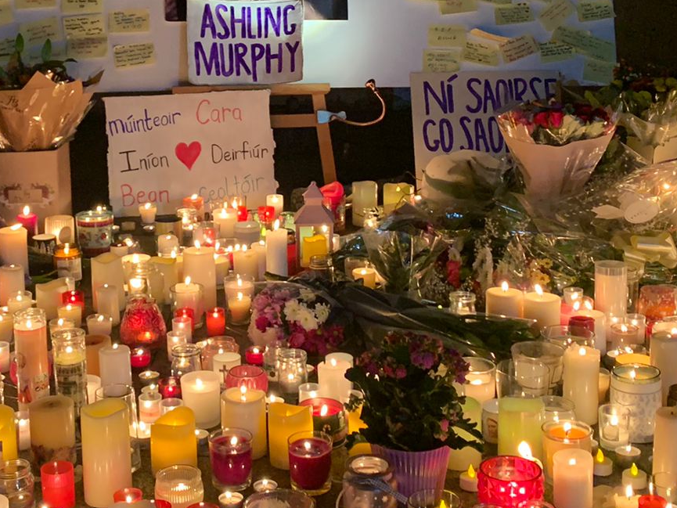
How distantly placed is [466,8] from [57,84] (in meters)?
1.85

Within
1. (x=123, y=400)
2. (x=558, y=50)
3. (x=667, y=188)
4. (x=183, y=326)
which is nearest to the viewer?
(x=123, y=400)

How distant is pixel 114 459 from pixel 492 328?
115 cm

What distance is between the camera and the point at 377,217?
4.42m

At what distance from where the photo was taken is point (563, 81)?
4864 millimetres

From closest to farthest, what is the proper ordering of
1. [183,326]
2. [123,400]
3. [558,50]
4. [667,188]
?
[123,400]
[183,326]
[667,188]
[558,50]

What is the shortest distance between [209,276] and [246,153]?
1.08m

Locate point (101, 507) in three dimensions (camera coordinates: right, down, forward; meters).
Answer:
(-0.53, 0.56, 2.63)

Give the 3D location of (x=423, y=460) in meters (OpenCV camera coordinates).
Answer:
(0.18, 0.44, 2.59)

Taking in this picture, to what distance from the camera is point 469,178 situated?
4395 mm

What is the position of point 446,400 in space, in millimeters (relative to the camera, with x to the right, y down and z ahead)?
(229, 312, 2573)

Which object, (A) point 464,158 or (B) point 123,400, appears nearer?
(B) point 123,400

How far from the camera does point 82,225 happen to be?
435 cm

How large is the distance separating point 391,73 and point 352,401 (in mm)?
2550

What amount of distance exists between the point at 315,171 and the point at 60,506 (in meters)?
3.45

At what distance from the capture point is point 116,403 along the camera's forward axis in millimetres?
2593

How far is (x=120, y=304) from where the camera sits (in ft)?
12.4

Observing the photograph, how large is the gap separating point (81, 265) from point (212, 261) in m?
0.57

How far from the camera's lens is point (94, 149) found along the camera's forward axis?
6414mm

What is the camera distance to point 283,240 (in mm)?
3997

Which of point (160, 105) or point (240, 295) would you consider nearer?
point (240, 295)

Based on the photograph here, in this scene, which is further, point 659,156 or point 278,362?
point 659,156

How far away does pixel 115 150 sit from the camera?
473 cm
